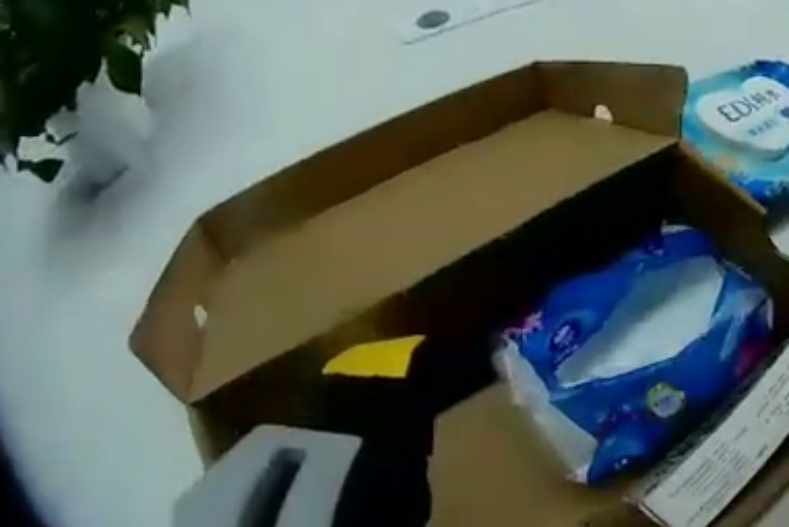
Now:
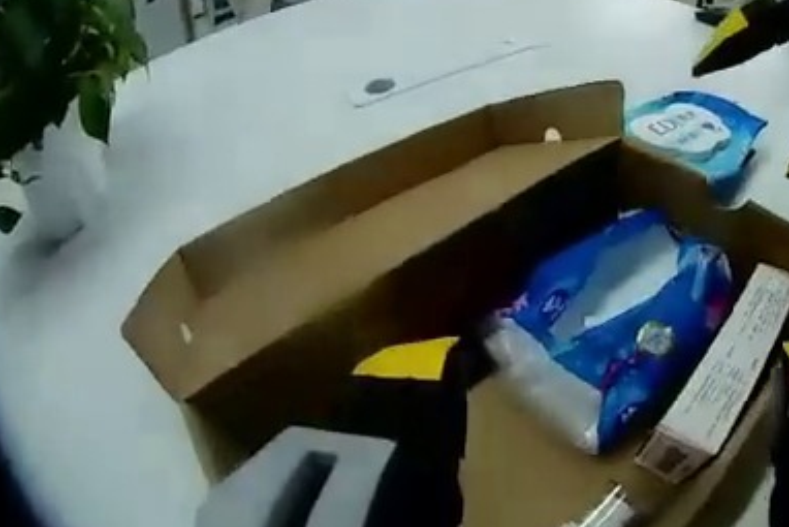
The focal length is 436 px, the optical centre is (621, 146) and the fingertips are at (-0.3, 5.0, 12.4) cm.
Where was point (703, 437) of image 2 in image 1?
[682, 523]
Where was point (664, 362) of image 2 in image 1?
[669, 423]
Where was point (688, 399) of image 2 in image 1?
[679, 483]
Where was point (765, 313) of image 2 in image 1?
out of view
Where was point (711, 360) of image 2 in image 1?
[716, 443]
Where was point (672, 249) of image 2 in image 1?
[715, 281]
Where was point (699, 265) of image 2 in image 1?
[735, 319]
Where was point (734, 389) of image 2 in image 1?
[729, 479]
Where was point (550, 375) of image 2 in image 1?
[548, 411]
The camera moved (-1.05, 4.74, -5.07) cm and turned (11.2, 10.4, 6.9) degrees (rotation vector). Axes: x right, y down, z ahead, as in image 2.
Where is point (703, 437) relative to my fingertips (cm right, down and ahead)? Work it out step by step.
In image 1: (682, 523)
Lens distortion: too large to triangulate
Estimated depth ≈ 14.6 cm
Right of the camera ≈ 3.3 cm
Down from the camera ≈ 11.7 cm
Offset = (right, down, depth) - fingertips = (3.3, 11.7, 14.6) - (-0.3, 5.0, 12.4) = (3.6, 6.7, 2.2) cm
Between the fingers? no
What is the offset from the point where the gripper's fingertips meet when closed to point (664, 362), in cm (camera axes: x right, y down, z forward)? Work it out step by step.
In image 1: (669, 423)
Lens distortion: too large to triangulate
Estimated depth ≈ 19.4 cm
Right of the camera ≈ 2.1 cm
Down from the camera ≈ 10.5 cm
Offset = (right, down, depth) - fingertips = (2.1, 10.5, 19.4) - (-0.3, 5.0, 12.4) = (2.4, 5.5, 7.0) cm
Between the fingers? no
